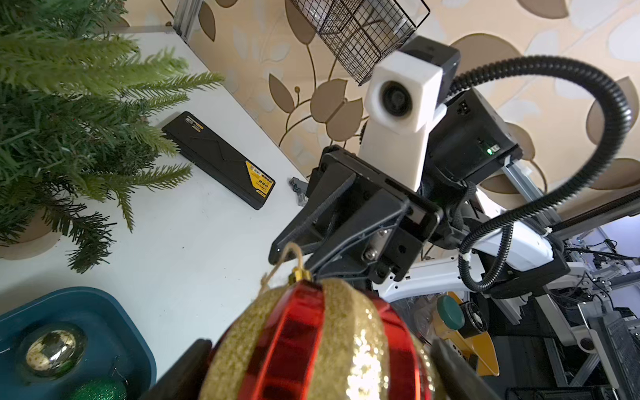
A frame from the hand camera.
1. Tell me the distance from the viewpoint to the surface at x=400, y=384.
6.9 cm
2. What depth would a depth sensor at the camera report for the black case seen at x=222, y=159?
58.2 cm
3. Please report the distance between the lens and the surface at x=243, y=189.
58.0 cm
4. Given 92 cm, is the surface at x=183, y=327 nearer the camera than that?
yes
5. What is the distance between the camera and the surface at x=251, y=58?
74.5 cm
